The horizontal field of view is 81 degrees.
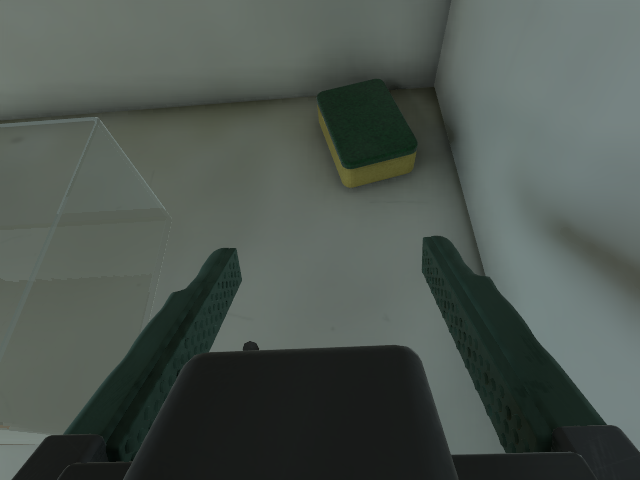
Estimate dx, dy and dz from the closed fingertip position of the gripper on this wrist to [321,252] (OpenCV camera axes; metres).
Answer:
(-0.003, 0.001, 0.128)

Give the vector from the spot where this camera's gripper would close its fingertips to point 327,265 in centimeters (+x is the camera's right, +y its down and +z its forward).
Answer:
(0.2, 1.1, 12.2)

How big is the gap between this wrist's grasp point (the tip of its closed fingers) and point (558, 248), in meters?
0.109

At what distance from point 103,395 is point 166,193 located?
0.278m

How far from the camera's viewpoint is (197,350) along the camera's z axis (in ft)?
0.381

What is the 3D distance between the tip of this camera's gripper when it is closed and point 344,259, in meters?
0.124

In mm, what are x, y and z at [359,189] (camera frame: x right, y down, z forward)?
(34, -44, 326)

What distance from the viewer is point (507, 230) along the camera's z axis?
0.764 ft

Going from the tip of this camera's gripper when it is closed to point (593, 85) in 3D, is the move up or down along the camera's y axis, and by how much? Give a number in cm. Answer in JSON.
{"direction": "up", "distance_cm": 6.9}

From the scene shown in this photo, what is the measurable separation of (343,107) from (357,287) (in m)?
0.162

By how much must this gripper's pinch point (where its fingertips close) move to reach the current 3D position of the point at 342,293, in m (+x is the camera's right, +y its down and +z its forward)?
(0.012, 0.031, 0.109)

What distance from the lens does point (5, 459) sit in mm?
237

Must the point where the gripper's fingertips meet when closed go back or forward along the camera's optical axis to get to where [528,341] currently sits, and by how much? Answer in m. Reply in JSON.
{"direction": "back", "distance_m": 0.073}

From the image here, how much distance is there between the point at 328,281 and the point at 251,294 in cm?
5.8

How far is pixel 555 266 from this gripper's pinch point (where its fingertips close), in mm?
110

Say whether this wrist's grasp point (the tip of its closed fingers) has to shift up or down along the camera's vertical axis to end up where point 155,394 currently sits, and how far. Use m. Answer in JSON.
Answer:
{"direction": "down", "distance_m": 0.029}

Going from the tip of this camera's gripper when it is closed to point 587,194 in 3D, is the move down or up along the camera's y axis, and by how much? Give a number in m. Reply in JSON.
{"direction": "up", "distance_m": 0.027}

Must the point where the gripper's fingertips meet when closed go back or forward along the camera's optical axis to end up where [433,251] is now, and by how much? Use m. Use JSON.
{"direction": "back", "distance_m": 0.020}

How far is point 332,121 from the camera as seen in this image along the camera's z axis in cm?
32.6

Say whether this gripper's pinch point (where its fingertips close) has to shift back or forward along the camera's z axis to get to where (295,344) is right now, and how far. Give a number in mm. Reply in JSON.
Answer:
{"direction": "forward", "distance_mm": 92}
